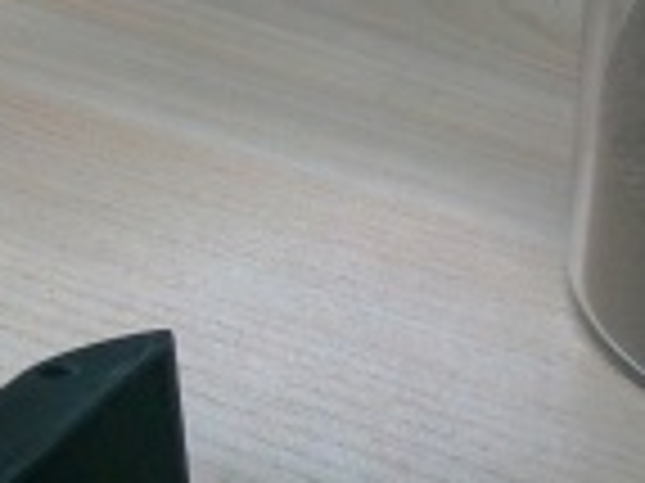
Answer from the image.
How far away does pixel (x=196, y=214) sit from the point where this was shot in mm? 165mm
Which is closer: pixel (x=480, y=376), pixel (x=151, y=169)? pixel (x=480, y=376)
Can you tell how far pixel (x=638, y=214) is from the camera in mm? 111mm
Of pixel (x=539, y=435) and pixel (x=164, y=295), which sits deeper in the scene? pixel (x=164, y=295)
